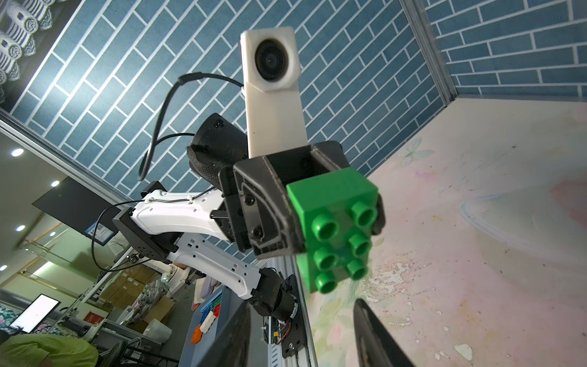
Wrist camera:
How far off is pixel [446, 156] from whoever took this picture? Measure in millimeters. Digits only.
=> 544
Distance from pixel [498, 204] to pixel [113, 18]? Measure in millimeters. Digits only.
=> 927
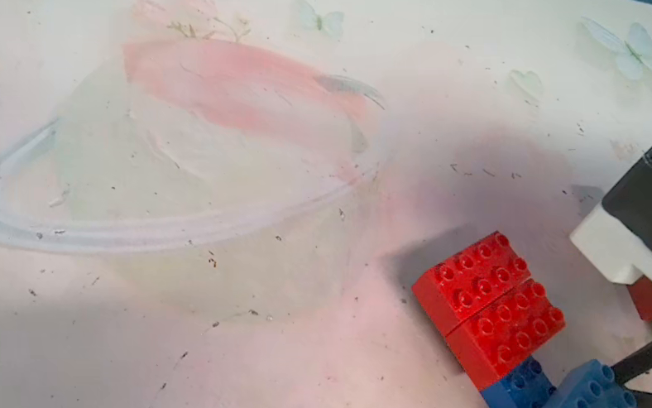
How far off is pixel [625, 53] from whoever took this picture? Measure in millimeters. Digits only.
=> 582
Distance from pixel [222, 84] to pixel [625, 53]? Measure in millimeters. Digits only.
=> 436
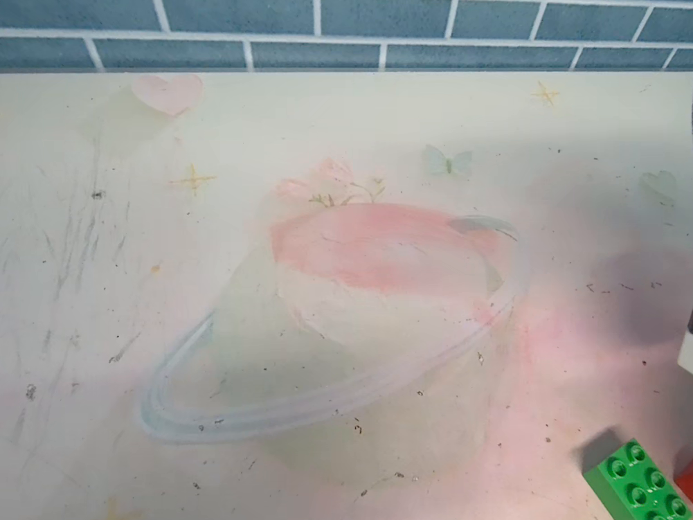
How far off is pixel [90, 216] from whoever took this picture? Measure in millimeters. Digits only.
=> 342
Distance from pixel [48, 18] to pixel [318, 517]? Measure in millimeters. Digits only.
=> 404
